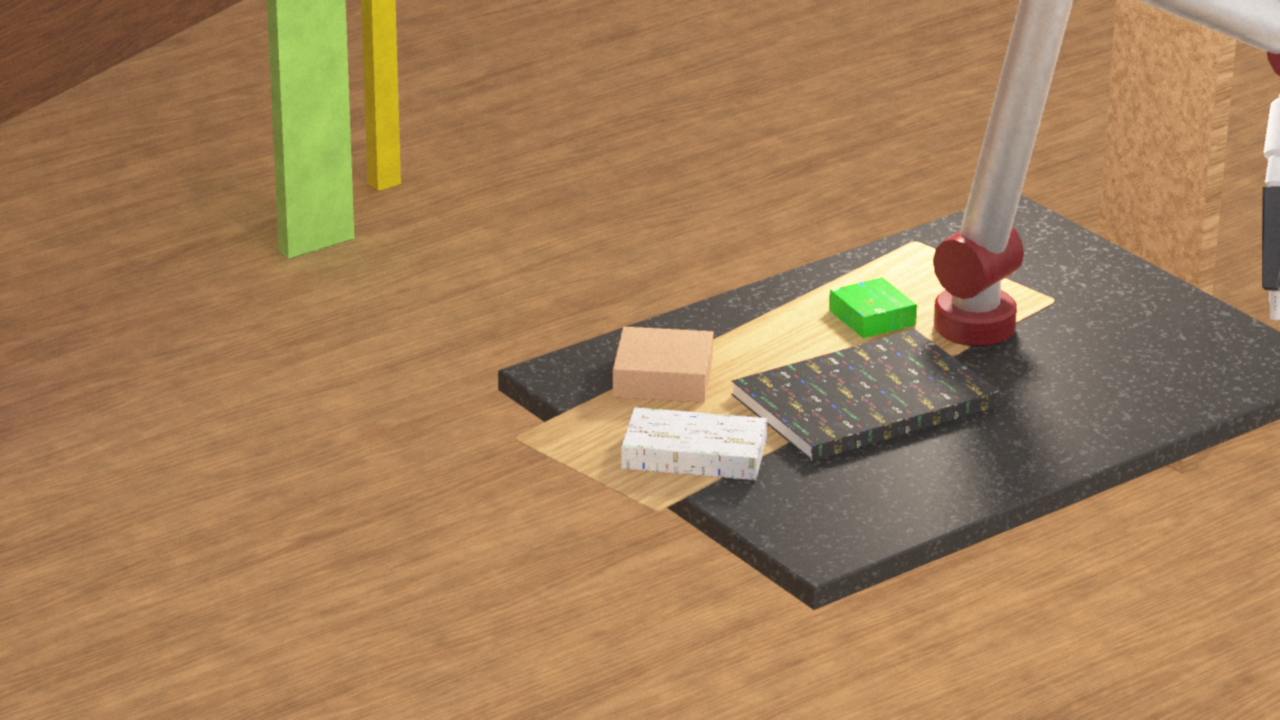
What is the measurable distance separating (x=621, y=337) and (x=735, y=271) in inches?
75.79

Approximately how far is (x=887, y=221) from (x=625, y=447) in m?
2.335

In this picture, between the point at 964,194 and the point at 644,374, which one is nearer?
the point at 644,374

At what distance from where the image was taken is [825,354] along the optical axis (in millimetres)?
3907

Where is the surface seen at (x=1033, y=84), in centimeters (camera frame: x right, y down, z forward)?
(42.1, -29.5, 379.1)

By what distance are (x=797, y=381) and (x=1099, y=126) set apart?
258.5 centimetres

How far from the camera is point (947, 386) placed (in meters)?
3.845

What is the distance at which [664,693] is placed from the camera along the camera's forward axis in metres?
4.735

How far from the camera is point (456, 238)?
5914 mm

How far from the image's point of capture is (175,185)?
19.966 feet

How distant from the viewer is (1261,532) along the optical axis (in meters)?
5.104

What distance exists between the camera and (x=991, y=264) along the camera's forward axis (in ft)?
12.850

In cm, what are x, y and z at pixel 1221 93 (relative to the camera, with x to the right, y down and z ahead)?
(81.4, -37.3, 495.6)

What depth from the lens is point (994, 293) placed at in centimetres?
395.6

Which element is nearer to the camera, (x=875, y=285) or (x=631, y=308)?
(x=875, y=285)

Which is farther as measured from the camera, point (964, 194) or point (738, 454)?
point (964, 194)

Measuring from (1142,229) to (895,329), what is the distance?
4.127 ft
